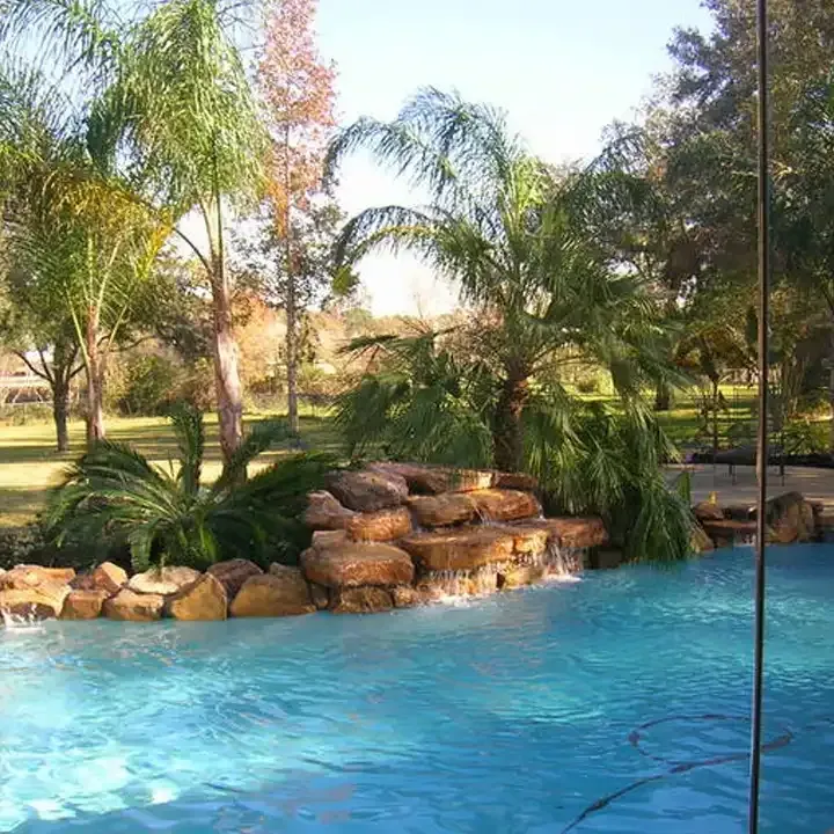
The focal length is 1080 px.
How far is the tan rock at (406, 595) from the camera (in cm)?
913.3
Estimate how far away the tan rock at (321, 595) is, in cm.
909.4
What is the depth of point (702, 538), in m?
11.547
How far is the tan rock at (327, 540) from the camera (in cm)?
946.9
